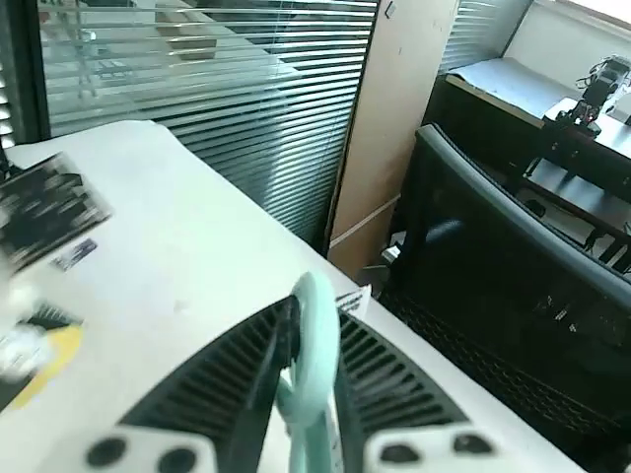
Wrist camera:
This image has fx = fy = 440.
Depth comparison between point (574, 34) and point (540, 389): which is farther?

point (574, 34)

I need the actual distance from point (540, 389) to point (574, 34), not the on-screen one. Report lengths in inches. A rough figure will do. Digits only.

50

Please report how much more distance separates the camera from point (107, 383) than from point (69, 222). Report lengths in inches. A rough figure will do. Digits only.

9

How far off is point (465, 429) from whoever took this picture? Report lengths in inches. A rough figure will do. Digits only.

3

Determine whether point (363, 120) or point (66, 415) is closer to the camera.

point (66, 415)

